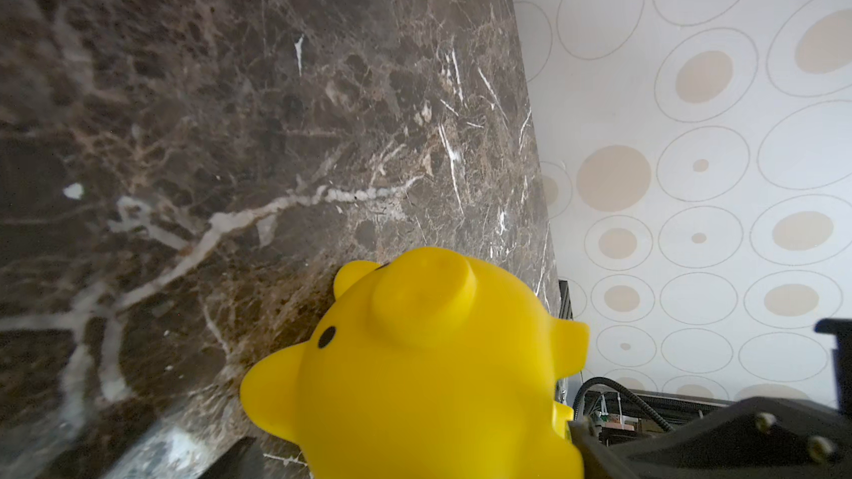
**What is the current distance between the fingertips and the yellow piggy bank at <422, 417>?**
1.9 cm

